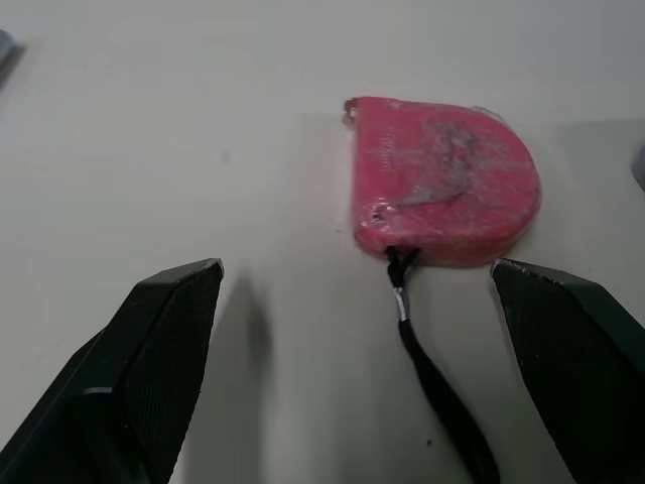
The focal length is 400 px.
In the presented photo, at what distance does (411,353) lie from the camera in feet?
0.34

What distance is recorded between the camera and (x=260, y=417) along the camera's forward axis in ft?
0.31

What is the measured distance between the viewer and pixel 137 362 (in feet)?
0.19

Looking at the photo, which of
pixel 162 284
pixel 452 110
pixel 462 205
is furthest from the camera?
pixel 452 110

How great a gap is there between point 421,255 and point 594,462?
62mm

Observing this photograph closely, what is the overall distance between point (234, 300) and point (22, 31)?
175 millimetres

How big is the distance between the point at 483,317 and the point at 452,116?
0.215 ft

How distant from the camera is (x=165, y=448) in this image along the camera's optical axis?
2.65 inches

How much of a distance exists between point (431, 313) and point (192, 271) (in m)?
0.06

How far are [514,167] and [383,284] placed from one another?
0.05m

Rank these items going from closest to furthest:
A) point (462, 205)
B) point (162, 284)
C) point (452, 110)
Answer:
point (162, 284)
point (462, 205)
point (452, 110)

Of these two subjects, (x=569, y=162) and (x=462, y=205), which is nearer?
(x=462, y=205)

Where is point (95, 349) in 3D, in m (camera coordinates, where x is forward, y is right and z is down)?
(0.060, -0.035, 0.017)

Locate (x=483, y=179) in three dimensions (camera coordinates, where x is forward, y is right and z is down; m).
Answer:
(0.115, 0.047, -0.018)

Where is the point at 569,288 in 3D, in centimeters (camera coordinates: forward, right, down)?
(7.2, 4.6, 0.9)

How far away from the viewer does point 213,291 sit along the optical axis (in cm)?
9.5

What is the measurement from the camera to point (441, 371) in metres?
0.10

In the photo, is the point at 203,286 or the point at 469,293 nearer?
the point at 203,286

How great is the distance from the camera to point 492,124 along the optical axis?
0.13 metres

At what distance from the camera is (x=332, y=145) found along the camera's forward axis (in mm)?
144

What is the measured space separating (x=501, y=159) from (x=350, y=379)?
0.08m

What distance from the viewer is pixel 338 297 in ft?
0.36

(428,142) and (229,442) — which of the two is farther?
(428,142)
